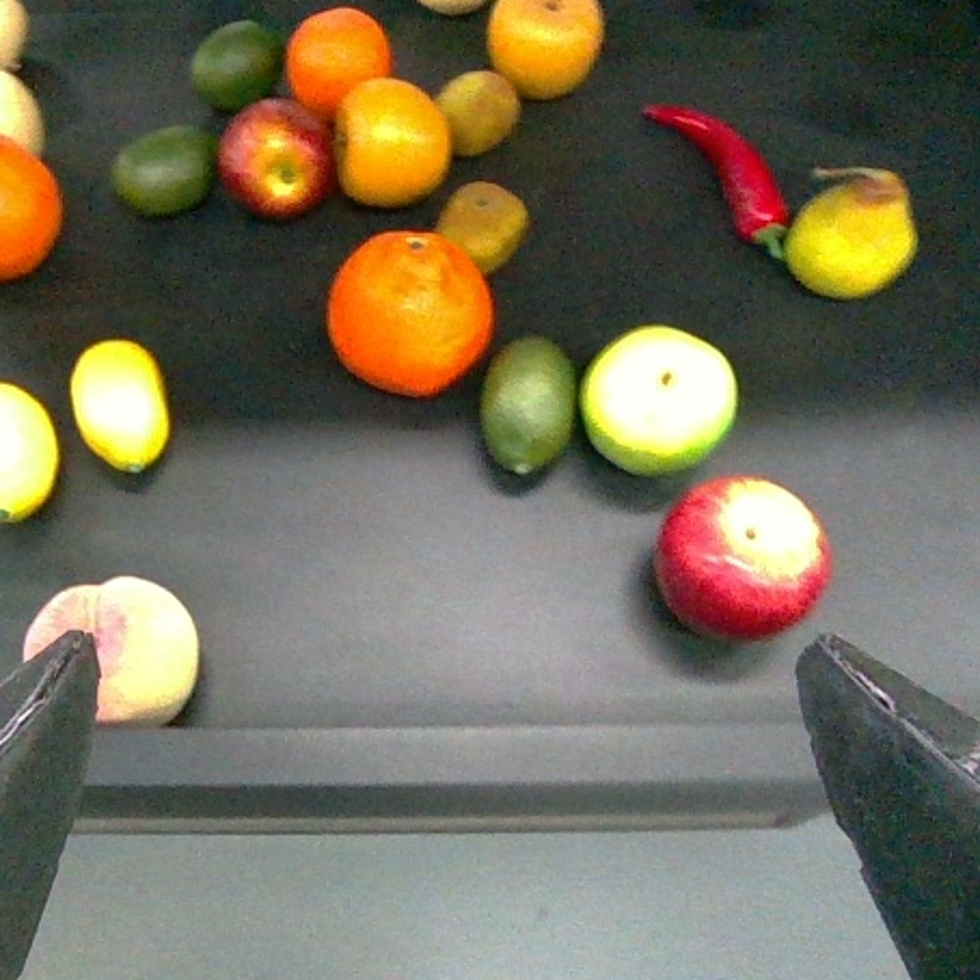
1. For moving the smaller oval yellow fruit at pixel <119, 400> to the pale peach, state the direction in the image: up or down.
Down.
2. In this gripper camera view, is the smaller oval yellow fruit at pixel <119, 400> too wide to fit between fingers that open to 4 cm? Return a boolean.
True
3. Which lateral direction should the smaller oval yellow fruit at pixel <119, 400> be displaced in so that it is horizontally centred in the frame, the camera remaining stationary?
Right.
